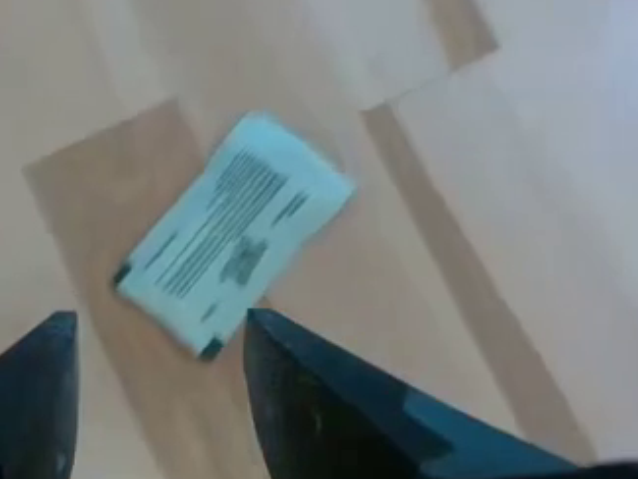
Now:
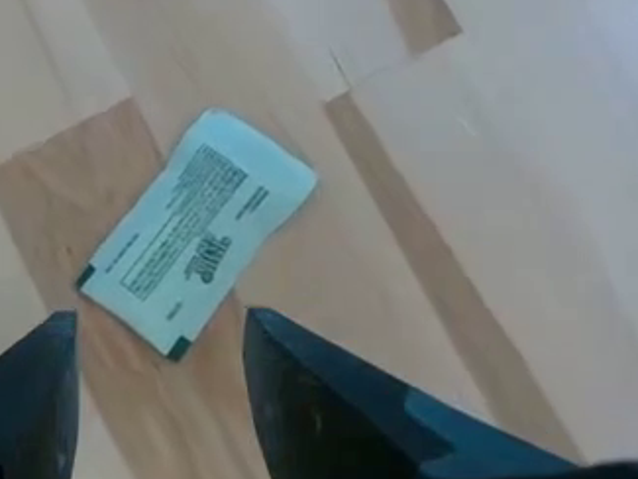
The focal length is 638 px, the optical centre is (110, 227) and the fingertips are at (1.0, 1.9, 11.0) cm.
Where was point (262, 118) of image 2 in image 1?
[301, 125]
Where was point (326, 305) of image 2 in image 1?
[358, 311]
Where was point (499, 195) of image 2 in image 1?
[530, 208]
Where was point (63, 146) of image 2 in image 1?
[104, 144]
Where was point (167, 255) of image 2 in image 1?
[203, 257]
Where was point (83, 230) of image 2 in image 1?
[122, 228]
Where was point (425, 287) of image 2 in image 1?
[454, 295]
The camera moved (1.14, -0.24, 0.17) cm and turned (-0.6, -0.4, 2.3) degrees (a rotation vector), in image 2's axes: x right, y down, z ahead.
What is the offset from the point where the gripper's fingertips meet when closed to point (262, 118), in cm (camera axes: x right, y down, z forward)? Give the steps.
In image 1: (301, 125)
Lens distortion: small
Without the rotation = (301, 125) rotated by (0.6, 0.4, -2.3) degrees = (302, 110)
Disparity in x = 302 − 262 = 40 px
Pixels from centre = 302 − 110 = 192 px
Depth = (focal length × move right − pixels from centre × move ahead) / disparity = (638 × 1.14 − 192 × 0.17) / 40 = (727.32 − 32.64) / 40 = 694.68 / 40 = 17.4 cm
Right of the camera = (x − centre x) × depth / focal length = (262 − 110) × 17.4 / 638 = 4.1 cm
Down from the camera = (y − centre y) × depth / focal length = (118 − 227) × 17.4 / 638 = -3.0 cm
From the fingertips = (right, down, depth) − fingertips = (4.1, -3.0, 17.4) − (1.0, 1.9, 11.0) = (3.1, -4.9, 6.4) cm
Between the fingers? no
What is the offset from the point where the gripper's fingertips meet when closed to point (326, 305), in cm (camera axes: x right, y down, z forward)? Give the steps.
In image 1: (358, 311)
Lens distortion: small
Without the rotation = (358, 311) rotated by (0.6, 0.4, -2.3) degrees = (366, 294)
Disparity in x = 366 − 326 = 40 px
Pixels from centre = 366 − 110 = 256 px
Depth = (focal length × move right − pixels from centre × move ahead) / disparity = (638 × 1.14 − 256 × 0.17) / 40 = (727.32 − 43.52) / 40 = 683.8 / 40 = 17.1 cm
Right of the camera = (x − centre x) × depth / focal length = (326 − 110) × 17.1 / 638 = 5.8 cm
Down from the camera = (y − centre y) × depth / focal length = (305 − 227) × 17.1 / 638 = 2.1 cm
From the fingertips = (right, down, depth) − fingertips = (5.8, 2.1, 17.1) − (1.0, 1.9, 11.0) = (4.8, 0.2, 6.1) cm
Between the fingers? no
